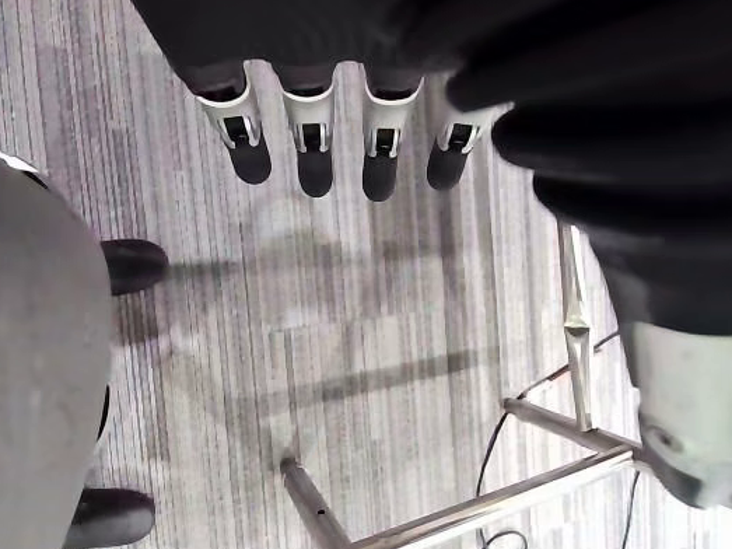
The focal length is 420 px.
the grey carpet floor located at (366, 335) observed depth ... 65.4 centimetres
camera range to the surface at (112, 221) ... 53.5 centimetres
camera range to the surface at (86, 213) ... 52.5 centimetres
